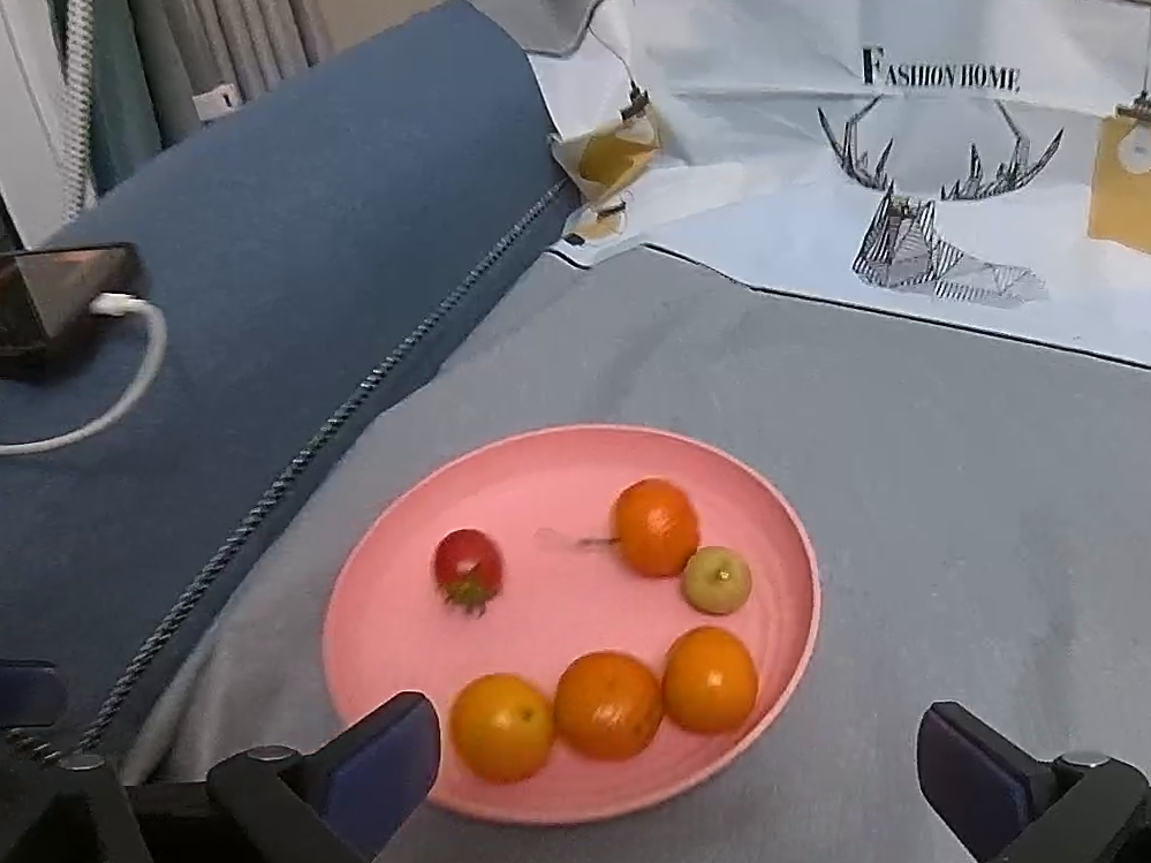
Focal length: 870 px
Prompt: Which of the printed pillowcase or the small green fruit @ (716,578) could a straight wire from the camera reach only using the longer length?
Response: the printed pillowcase

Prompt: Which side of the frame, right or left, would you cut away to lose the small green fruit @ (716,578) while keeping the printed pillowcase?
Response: left

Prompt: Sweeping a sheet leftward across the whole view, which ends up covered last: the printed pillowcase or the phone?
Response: the phone

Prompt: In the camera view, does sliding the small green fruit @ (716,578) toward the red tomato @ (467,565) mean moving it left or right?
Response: left

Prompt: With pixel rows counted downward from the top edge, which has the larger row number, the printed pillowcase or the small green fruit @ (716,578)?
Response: the small green fruit

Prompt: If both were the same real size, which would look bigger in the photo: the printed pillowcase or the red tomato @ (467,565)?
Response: the red tomato

